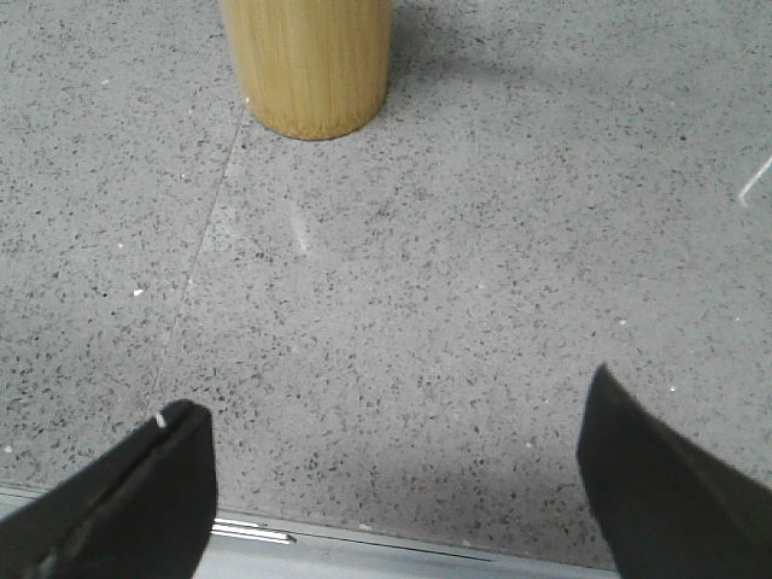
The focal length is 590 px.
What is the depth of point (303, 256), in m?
0.283
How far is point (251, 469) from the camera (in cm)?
23.8
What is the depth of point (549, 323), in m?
0.270
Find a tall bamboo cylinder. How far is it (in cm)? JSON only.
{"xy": [311, 57], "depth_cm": 26.5}
